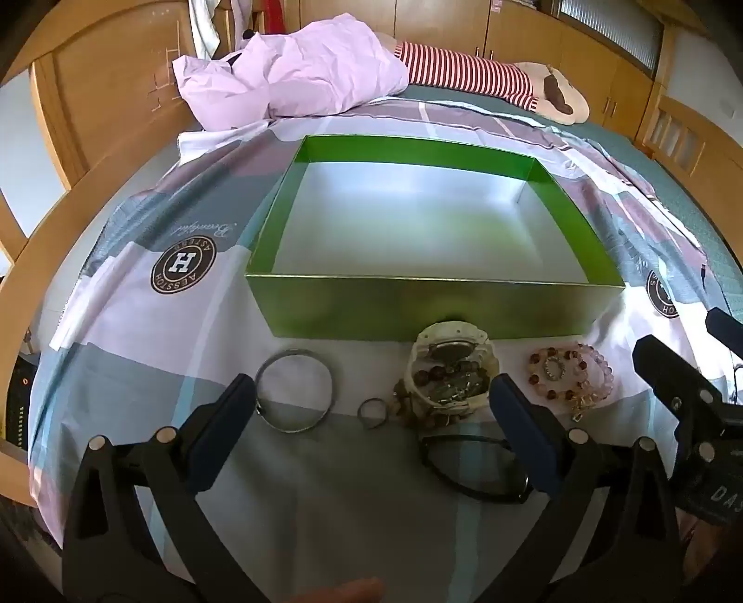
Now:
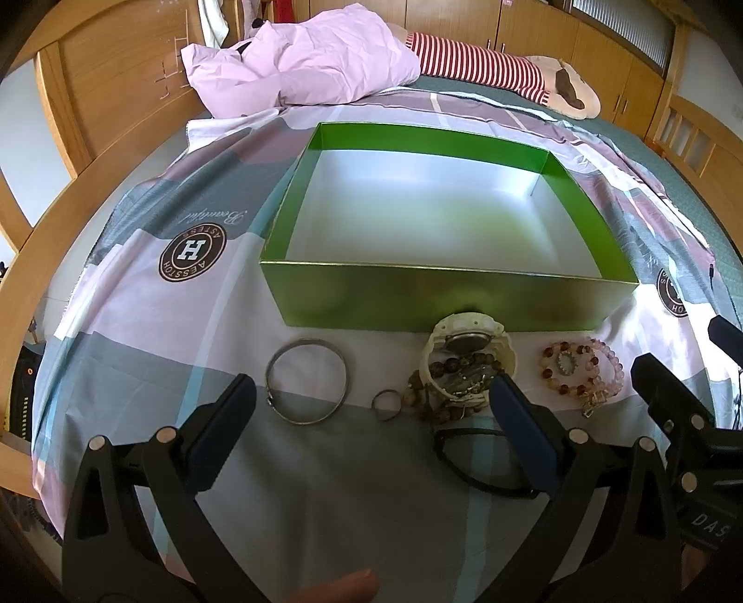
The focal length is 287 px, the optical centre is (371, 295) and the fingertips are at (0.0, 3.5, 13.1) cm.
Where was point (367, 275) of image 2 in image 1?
[351, 287]
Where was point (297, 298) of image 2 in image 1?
[284, 310]
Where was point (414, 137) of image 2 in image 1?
[401, 147]
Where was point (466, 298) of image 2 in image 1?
[449, 307]
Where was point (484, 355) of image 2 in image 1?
[469, 362]
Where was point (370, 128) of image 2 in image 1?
[356, 140]
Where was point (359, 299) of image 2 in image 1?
[344, 310]
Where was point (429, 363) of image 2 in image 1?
[413, 372]
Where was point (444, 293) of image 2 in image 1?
[427, 302]
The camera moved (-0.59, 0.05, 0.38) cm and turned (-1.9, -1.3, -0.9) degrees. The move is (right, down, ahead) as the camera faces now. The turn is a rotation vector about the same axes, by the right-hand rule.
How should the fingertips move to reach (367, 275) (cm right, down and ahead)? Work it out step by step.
Match in image 1: (351, 287)
Lens distortion: small
Without the rotation = (351, 287) rotated by (1.9, 1.3, 0.9) degrees = (358, 277)
Shift in x = 358 - 367 = -9 px, too small to triangulate
Depth by eye ~ 15.3 cm
Right of the camera = (x - centre x) * depth / focal length = (367 - 371) * 15.3 / 287 = -0.2 cm
Down from the camera = (y - centre y) * depth / focal length = (275 - 295) * 15.3 / 287 = -1.1 cm
Offset = (right, down, depth) - fingertips = (-0.2, -1.1, 15.3) - (0.0, 3.5, 13.1) = (-0.2, -4.6, 2.2) cm
Between the fingers? no
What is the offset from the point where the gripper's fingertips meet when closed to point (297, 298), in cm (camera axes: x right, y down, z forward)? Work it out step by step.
Match in image 1: (284, 310)
Lens distortion: small
Without the rotation = (284, 310) rotated by (1.9, 1.3, 0.9) degrees = (291, 299)
Shift in x = 291 - 297 = -6 px, too small to triangulate
Depth by eye ~ 17.4 cm
Right of the camera = (x - centre x) * depth / focal length = (297 - 371) * 17.4 / 287 = -4.5 cm
Down from the camera = (y - centre y) * depth / focal length = (298 - 295) * 17.4 / 287 = 0.2 cm
Offset = (right, down, depth) - fingertips = (-4.5, 0.2, 17.4) - (0.0, 3.5, 13.1) = (-4.5, -3.3, 4.3) cm
Between the fingers? no
